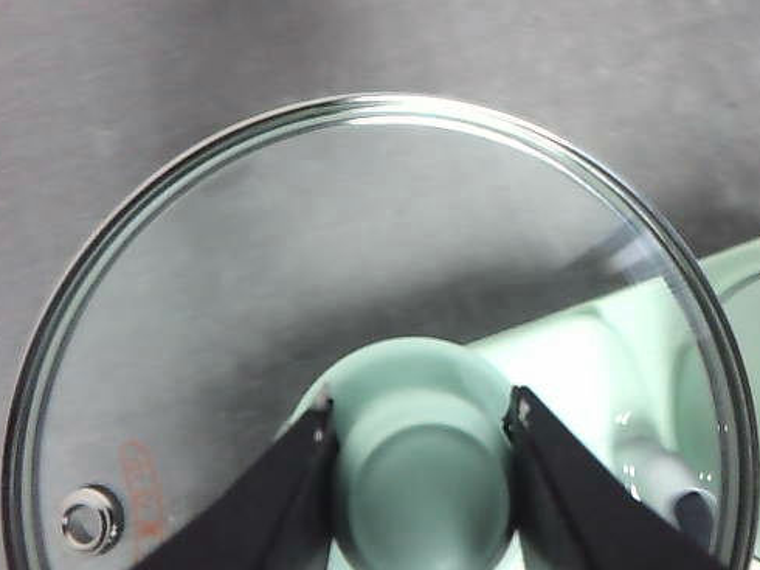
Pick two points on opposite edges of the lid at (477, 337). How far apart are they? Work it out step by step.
Actual size ≈ 14.4 cm
Edges: (24, 363), (724, 323)
Size in the image = √((724 - 24)² + (363 - 323)²) = 701 px
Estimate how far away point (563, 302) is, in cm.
40.6
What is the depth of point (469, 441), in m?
0.103
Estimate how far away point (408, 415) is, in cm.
10.5
